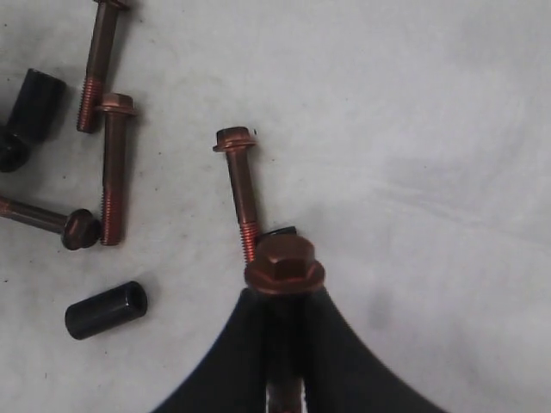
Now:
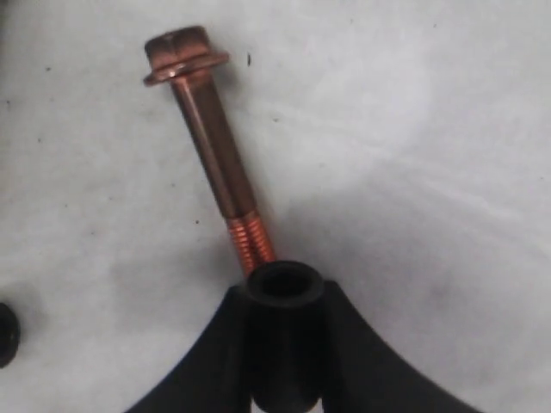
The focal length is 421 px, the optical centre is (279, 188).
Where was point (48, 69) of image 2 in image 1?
[160, 153]
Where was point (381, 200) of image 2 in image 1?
[337, 195]
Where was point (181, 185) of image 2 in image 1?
[227, 202]
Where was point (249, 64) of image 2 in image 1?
[254, 135]
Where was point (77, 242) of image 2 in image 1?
[176, 242]
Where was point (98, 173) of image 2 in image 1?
[185, 202]
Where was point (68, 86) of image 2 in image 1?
[169, 160]
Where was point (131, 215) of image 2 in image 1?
[203, 223]
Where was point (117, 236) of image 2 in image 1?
[196, 236]
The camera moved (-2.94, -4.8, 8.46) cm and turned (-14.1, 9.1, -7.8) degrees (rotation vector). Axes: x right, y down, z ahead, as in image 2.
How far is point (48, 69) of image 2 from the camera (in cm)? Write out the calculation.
Same point in image 1: (160, 153)
Lens distortion: small
With the camera's turn undone = (160, 153) rotated by (14.1, -9.1, 7.8) degrees = (88, 15)
Disparity in y = 15 − 69 = -54 px
Pixels from centre = 15 − 188 = -173 px
Depth = (focal length × move down − pixels from centre × move ahead) ÷ disparity = (421 × (-4.8) − (-173) × 8.46) ÷ (-54) = (-2020.8 − (-1463.58)) ÷ (-54) = -557.22 ÷ (-54) = 10.3 cm
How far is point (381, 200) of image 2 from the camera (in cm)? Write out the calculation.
Same point in image 1: (337, 195)
Lens distortion: small
With the camera's turn undone = (337, 195) rotated by (14.1, -9.1, 7.8) degrees = (276, 94)
Disparity in y = 94 − 200 = -106 px
Pixels from centre = 94 − 188 = -94 px
Depth = (focal length × move down − pixels from centre × move ahead) ÷ disparity = (421 × (-4.8) − (-94) × 8.46) ÷ (-106) = (-2020.8 − (-795.24)) ÷ (-106) = -1225.56 ÷ (-106) = 11.6 cm
